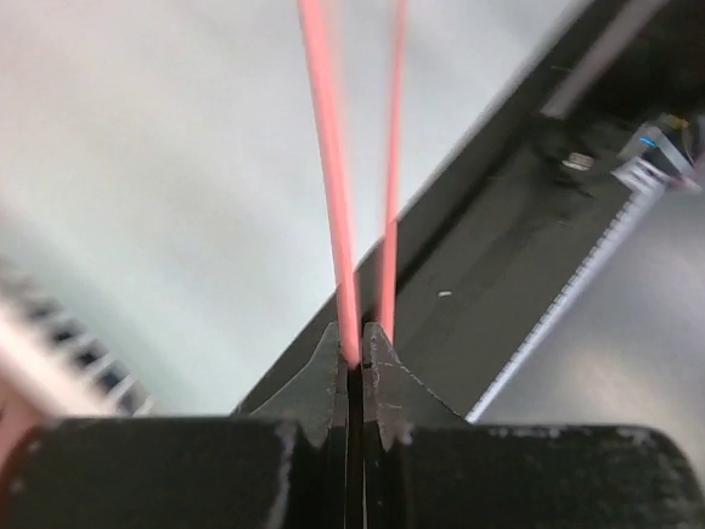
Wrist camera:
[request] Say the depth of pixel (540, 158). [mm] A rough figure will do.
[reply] 426mm.
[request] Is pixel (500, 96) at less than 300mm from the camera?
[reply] No.
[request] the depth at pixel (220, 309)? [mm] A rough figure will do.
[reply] 380mm.
